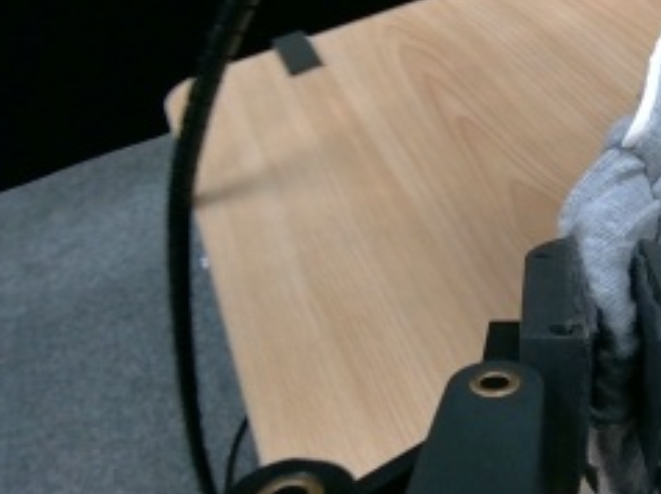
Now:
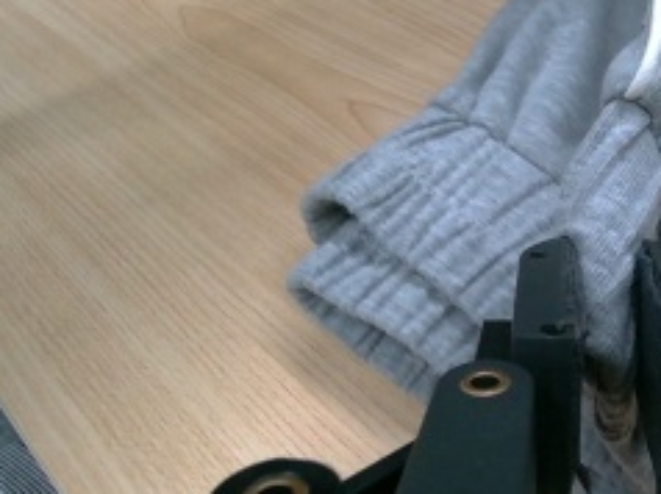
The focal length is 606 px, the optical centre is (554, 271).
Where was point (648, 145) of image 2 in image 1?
moved
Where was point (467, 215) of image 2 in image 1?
out of view
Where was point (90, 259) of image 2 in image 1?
out of view
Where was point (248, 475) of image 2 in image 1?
on the gripper
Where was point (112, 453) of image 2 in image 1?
out of view
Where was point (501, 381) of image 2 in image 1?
on the gripper
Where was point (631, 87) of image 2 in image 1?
moved
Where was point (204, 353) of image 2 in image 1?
out of view
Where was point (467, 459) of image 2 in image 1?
on the gripper
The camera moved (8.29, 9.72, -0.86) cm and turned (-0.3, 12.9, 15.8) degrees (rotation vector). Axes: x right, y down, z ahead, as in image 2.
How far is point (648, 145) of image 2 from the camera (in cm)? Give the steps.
In image 1: it moved, so can't triangulate
Depth by eye ≈ 12.9 cm
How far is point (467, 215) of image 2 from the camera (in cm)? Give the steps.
In image 1: out of view, so can't triangulate
Depth by eye ≈ 14.6 cm
